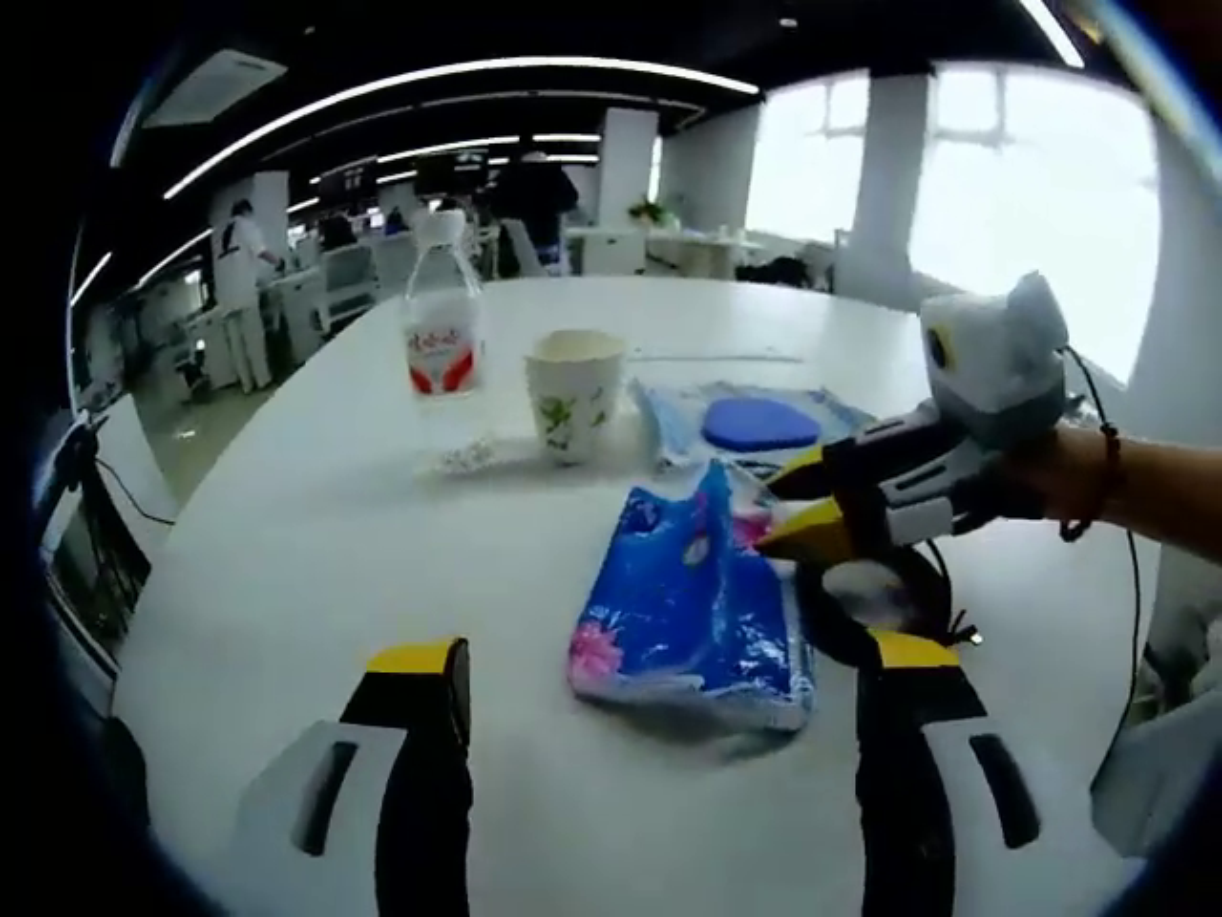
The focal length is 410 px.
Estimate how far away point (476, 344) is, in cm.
22.4
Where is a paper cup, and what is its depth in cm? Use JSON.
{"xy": [573, 392], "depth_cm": 24.6}
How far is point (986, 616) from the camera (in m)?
0.185
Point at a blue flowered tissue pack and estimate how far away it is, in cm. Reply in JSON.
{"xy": [692, 616], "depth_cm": 17.0}
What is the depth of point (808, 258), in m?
2.464
